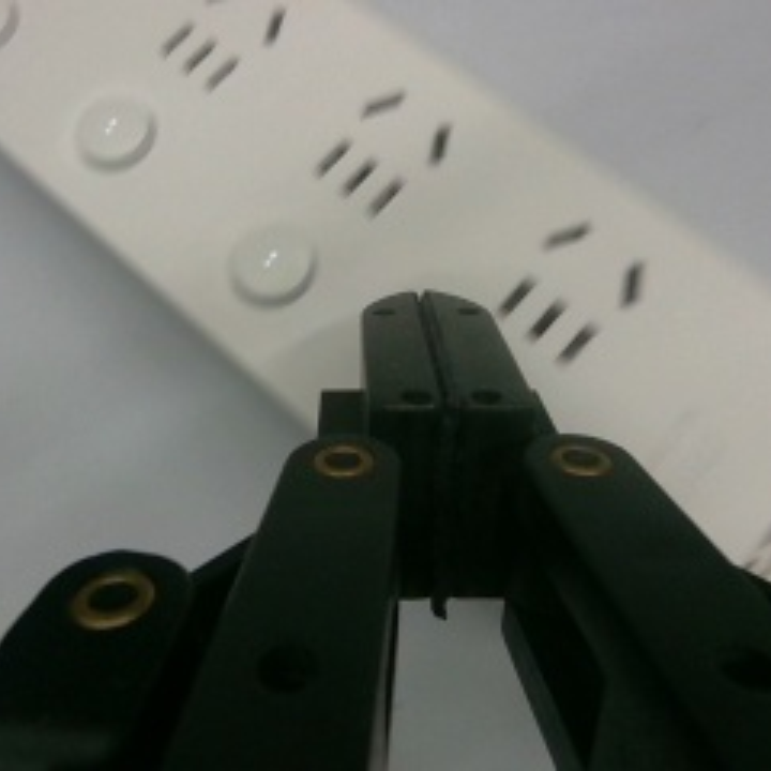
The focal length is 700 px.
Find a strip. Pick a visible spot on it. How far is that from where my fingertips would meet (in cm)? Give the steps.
Where the fingertips would meet: at (431, 398), depth ~ 11.2 cm
Strip: at (332, 178), depth ~ 13.0 cm
Ahead = object depth - fingertip depth = 13.0 - 11.2 = 1.8 cm
Right of the fingertips ~ -1.7 cm
Down from the fingertips ~ -4.1 cm
Total distance = sqrt(ahead**2 + right**2 + down**2) = sqrt(1.8**2 + (-1.7)**2 + (-4.1)**2) = 4.8 cm
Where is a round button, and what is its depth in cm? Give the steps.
Position in the image: (271, 265)
Edge pixels: (232, 268), (313, 268)
Span in pixels = 313 - 232 = 81 px
Actual span ~ 1.5 cm
Depth = focal length * actual span / span in pixels = 700 * 1.5 / 81 = 13.0 cm
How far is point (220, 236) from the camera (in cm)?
12.9
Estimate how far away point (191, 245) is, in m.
0.13
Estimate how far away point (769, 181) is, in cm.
15.2
